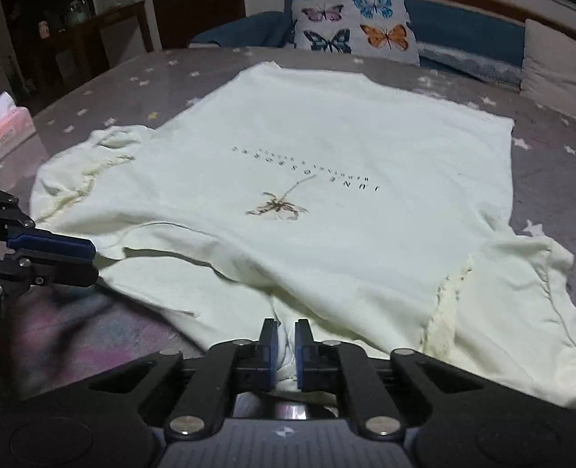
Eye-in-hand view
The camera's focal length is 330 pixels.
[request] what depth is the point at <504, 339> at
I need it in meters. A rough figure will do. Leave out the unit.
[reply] 0.16
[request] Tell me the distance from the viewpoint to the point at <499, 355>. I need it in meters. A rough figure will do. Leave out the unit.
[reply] 0.13
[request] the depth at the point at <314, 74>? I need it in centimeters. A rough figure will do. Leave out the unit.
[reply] 46
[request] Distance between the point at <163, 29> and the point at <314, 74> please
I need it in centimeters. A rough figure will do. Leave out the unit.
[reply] 257
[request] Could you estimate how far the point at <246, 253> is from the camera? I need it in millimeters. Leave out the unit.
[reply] 202
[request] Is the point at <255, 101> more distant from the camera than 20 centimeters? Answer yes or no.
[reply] Yes.
